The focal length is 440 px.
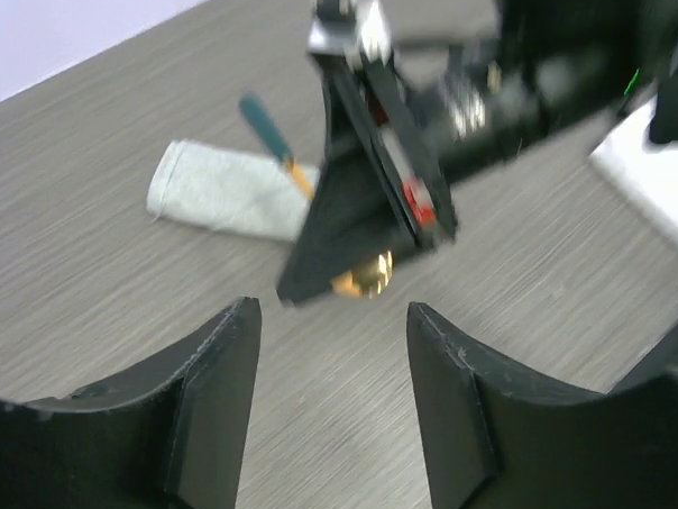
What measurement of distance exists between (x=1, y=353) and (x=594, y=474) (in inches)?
20.89

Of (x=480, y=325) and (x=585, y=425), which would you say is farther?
(x=480, y=325)

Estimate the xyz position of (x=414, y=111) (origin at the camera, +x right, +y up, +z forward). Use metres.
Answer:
(0.036, 0.068, 0.211)

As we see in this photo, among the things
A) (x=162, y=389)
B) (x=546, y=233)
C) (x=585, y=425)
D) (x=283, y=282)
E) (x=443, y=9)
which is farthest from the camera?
(x=443, y=9)

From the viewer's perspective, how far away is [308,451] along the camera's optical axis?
39.5cm

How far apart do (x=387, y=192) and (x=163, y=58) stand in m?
0.513

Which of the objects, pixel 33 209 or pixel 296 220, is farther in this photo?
pixel 33 209

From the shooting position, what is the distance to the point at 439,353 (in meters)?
0.106

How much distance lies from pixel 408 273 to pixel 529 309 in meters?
0.128

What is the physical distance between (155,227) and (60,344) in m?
0.149

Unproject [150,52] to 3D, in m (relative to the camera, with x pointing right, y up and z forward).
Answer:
(-0.254, 0.273, 0.592)

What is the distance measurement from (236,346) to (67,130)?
0.551 m

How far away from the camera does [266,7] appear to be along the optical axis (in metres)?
0.625

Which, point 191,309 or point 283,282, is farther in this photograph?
point 191,309

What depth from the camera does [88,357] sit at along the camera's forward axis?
429 mm

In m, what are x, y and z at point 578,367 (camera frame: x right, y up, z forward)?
(0.233, -0.110, 0.423)

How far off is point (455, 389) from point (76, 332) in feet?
1.486

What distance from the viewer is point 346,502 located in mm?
379

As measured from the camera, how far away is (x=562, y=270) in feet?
1.522

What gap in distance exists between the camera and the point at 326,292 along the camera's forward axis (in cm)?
22.7

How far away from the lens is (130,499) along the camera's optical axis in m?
0.064

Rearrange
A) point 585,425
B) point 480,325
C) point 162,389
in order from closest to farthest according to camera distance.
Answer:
point 585,425 → point 162,389 → point 480,325

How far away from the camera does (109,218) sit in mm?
491
